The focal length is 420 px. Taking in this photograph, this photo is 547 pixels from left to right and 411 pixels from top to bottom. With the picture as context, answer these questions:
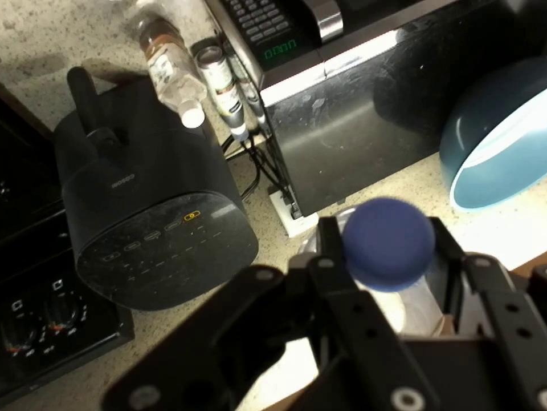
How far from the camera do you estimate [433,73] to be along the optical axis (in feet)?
1.997

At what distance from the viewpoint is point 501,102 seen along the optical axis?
22.40 inches

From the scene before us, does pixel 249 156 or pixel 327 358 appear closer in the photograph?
pixel 327 358

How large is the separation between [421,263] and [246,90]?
0.700 meters

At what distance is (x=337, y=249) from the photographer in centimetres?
13.7

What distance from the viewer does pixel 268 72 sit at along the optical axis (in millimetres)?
526

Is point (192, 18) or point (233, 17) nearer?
point (233, 17)

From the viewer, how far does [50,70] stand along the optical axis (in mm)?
693

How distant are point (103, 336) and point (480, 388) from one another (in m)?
0.724

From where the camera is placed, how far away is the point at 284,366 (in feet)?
2.394

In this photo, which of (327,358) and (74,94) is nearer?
(327,358)

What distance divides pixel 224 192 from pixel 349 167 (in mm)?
217

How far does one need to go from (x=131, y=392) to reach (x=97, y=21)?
70.4cm

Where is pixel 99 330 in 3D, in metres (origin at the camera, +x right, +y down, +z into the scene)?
(-0.283, 0.204, 0.709)

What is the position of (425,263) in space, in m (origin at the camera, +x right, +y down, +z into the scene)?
(0.051, 0.019, 0.136)

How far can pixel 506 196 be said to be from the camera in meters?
0.750

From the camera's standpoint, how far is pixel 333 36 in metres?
0.521

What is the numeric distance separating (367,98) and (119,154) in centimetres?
37.8

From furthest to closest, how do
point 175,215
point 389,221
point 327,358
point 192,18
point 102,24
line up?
point 192,18, point 102,24, point 175,215, point 389,221, point 327,358

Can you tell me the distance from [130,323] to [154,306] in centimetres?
4.7

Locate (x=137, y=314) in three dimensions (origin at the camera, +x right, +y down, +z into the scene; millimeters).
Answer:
(-263, 211, 835)

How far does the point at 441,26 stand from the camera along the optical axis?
545 millimetres

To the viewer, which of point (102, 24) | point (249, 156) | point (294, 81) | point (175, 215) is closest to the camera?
point (294, 81)
